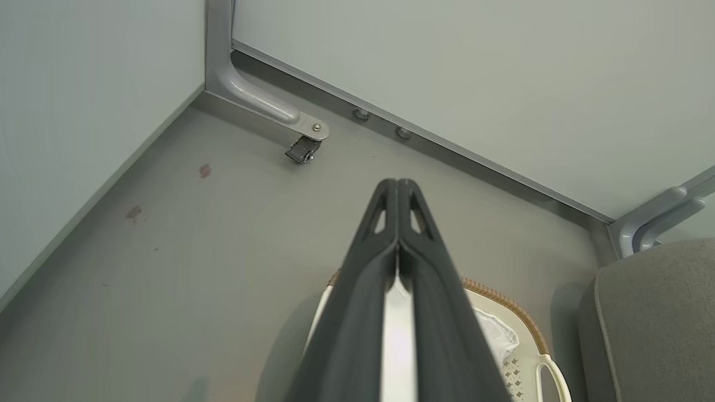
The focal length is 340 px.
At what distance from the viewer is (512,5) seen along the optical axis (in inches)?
18.22

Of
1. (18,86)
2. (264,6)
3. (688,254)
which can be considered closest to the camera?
(18,86)

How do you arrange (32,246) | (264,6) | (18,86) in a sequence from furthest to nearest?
(264,6), (32,246), (18,86)

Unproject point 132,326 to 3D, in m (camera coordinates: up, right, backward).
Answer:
(-0.146, -0.262, -0.428)

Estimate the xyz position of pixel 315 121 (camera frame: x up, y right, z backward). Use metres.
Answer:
(0.140, -0.071, -0.594)

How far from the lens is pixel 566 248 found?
765 mm

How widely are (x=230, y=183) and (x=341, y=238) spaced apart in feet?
0.653

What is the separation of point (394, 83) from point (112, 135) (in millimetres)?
432

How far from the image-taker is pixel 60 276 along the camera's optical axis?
1.401ft

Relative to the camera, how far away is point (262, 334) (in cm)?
47.1

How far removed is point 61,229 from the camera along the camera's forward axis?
14.75 inches

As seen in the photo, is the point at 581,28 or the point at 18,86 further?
the point at 581,28

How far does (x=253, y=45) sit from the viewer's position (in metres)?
0.619

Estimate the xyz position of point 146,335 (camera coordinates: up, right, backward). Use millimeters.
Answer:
(-157, -246, -428)

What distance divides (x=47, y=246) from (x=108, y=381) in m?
0.158

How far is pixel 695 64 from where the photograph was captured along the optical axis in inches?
18.05

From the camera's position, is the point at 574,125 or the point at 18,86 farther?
the point at 574,125

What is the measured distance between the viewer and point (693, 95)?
0.496 metres

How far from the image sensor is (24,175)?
293 mm

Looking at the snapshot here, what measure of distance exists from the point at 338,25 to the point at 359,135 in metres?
0.233

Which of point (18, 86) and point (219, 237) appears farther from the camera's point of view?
point (219, 237)

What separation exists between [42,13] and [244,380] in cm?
41.0

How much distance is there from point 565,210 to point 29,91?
0.980m
